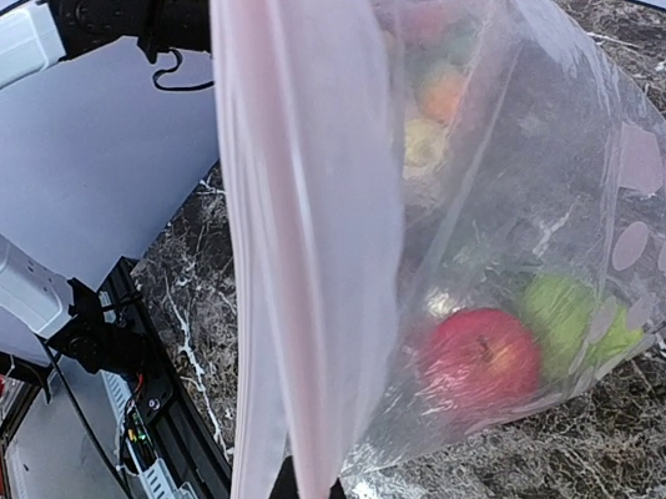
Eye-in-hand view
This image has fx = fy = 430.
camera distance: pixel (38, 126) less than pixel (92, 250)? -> Yes
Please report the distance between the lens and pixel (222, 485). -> About 38 cm
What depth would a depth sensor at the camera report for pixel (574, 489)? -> About 24 cm
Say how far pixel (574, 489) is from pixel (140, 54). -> About 70 cm
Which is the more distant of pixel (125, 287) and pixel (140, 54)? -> Pixel (125, 287)
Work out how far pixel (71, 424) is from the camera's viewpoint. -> About 55 cm
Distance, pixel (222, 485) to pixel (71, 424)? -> About 35 cm
